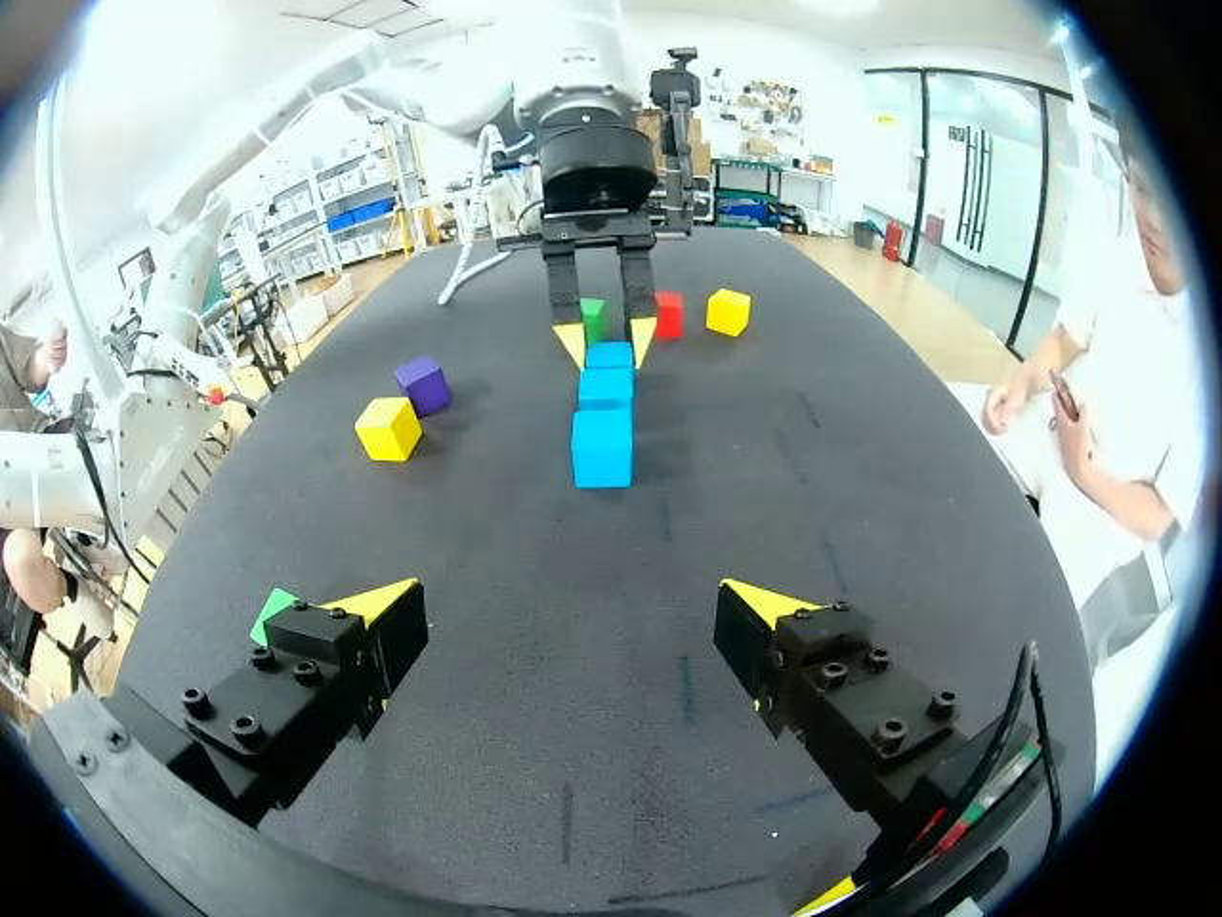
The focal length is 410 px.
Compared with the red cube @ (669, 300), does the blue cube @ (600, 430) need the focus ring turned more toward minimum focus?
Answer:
yes
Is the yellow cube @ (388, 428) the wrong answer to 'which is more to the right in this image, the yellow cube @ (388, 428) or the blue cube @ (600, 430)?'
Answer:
yes
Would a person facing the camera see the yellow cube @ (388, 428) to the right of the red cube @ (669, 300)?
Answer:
yes
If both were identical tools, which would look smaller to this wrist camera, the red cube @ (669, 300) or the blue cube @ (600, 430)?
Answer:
the red cube
